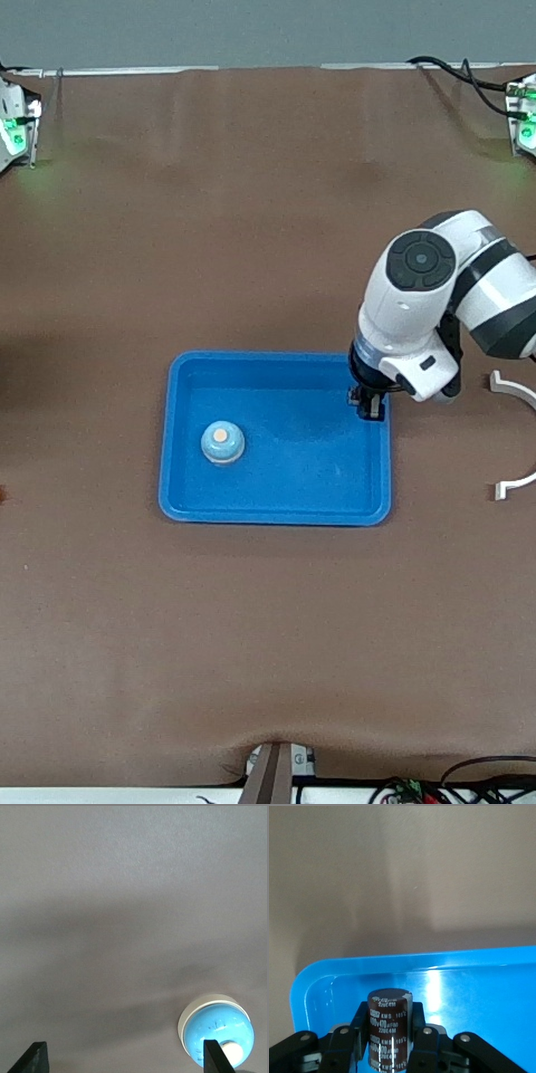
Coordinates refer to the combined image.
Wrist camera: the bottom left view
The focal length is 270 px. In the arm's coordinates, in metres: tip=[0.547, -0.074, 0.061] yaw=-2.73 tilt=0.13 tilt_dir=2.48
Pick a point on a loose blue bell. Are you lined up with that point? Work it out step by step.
Loose blue bell: pixel (217, 1031)
Spot straight below the gripper: (124, 1000)
Gap right in the picture ~ 0.072 m
Gap up in the picture ~ -0.015 m
Picture right, in the arm's axes = (cos(yaw), sin(yaw)) = (cos(-2.73), sin(-2.73)) = (-0.916, -0.400)
Picture up, in the arm's axes = (-sin(yaw), cos(yaw)) = (0.400, -0.916)
Move = gap right * picture right + gap up * picture up = 0.072 * (-0.916, -0.400) + (-0.015) * (0.400, -0.916) = (-0.072, -0.015) m
New position = tip + move = (0.547, -0.074) + (-0.072, -0.015) = (0.475, -0.089) m
Distance to move = sqrt((-0.072)**2 + (-0.015)**2) = 0.074 m
Lined up (within 0.02 m)? 0.074 >= 0.02, so no
